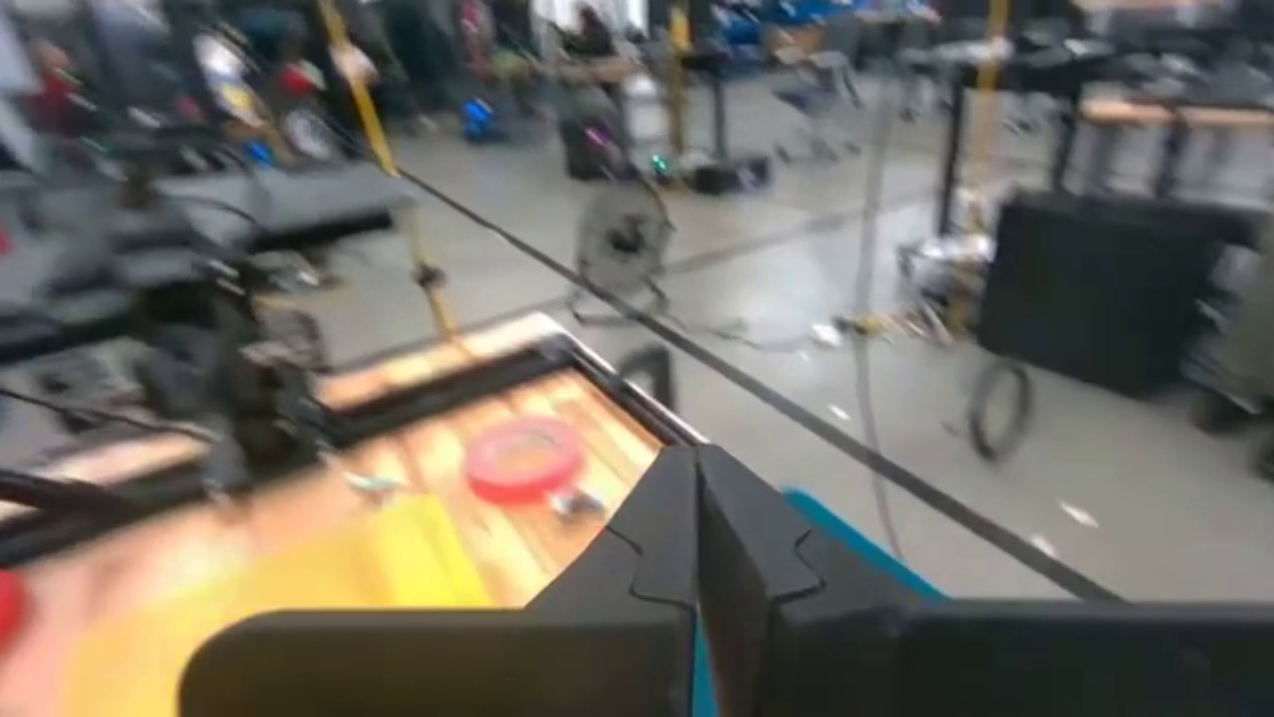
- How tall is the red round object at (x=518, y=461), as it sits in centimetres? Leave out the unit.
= 2.7
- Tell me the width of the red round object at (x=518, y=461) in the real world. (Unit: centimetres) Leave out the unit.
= 12.0
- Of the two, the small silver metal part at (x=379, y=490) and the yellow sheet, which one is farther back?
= small silver metal part
